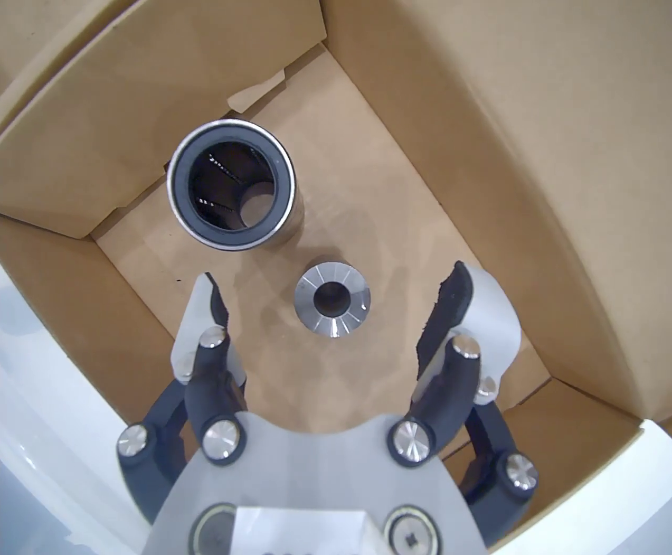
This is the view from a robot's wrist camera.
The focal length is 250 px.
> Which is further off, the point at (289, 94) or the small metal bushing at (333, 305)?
point at (289, 94)
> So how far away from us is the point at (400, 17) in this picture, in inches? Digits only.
3.5
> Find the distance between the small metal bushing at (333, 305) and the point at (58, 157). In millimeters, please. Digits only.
152
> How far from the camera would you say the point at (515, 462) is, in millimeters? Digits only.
66
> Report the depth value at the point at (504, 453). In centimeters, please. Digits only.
6.9
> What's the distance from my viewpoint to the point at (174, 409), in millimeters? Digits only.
78
